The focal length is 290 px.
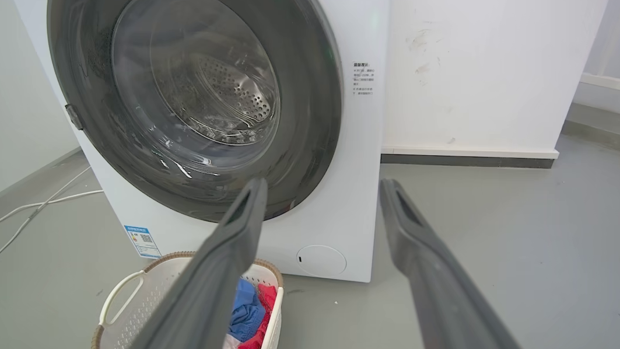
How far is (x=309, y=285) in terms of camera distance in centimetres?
71.2

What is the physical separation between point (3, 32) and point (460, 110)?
1.643m

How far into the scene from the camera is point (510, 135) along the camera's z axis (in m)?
1.016

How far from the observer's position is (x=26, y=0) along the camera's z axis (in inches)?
17.70

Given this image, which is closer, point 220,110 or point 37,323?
point 220,110

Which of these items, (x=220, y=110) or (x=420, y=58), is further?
(x=420, y=58)

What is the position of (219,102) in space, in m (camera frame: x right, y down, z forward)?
(-0.170, -0.135, 0.542)

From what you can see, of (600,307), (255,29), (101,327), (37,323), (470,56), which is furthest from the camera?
(470,56)

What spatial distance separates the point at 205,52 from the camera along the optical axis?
0.479 meters

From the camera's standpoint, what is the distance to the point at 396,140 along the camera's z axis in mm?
1099

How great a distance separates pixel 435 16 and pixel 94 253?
125.0 cm

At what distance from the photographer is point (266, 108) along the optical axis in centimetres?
51.6

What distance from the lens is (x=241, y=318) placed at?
501mm

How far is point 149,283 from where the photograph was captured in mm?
594

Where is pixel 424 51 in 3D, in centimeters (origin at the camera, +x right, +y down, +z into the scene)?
(36.9, -40.1, 91.7)

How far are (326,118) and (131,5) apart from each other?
0.347 m

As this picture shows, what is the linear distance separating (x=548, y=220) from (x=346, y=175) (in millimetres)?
734

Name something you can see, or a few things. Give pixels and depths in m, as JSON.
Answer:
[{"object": "white laundry basket", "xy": [121, 313], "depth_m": 0.521}, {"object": "white washing machine", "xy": [354, 197], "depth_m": 0.538}]
